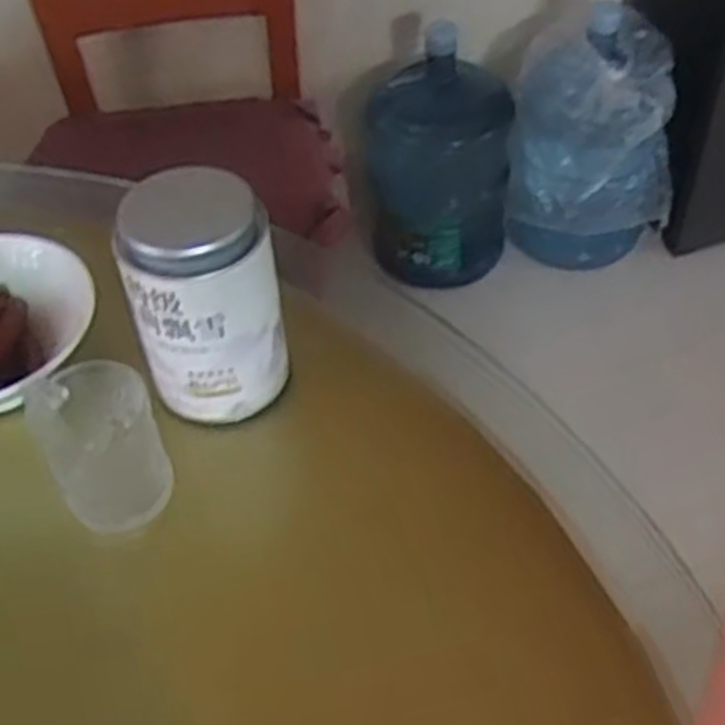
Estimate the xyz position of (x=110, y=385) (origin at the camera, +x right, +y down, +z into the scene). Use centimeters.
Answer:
(-16.9, 1.6, 63.1)

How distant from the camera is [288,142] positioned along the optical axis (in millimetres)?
1665

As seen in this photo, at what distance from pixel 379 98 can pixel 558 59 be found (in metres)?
0.300

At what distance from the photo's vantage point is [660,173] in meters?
1.636

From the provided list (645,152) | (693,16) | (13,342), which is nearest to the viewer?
(13,342)

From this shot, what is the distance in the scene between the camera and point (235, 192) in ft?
2.103

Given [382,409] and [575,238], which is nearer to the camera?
[382,409]

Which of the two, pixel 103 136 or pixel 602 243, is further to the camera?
pixel 602 243

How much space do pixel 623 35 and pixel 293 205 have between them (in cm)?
63.6

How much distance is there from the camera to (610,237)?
173.7 centimetres

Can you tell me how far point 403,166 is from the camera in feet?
5.359

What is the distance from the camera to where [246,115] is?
62.61 inches

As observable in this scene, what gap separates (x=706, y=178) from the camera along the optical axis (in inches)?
66.32

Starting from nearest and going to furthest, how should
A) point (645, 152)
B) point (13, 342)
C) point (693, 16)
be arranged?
point (13, 342), point (693, 16), point (645, 152)

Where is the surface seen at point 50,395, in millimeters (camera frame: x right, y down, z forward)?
(-209, 22, 630)

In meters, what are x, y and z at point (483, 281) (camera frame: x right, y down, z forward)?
(0.230, -0.153, 1.829)

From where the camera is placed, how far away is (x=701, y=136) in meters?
1.604

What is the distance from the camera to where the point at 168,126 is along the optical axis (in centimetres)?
156.4

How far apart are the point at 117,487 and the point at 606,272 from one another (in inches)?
54.40

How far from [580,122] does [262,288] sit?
1033 millimetres

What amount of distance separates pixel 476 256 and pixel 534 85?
0.350 meters

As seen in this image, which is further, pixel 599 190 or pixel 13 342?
pixel 599 190

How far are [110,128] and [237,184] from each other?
978 millimetres
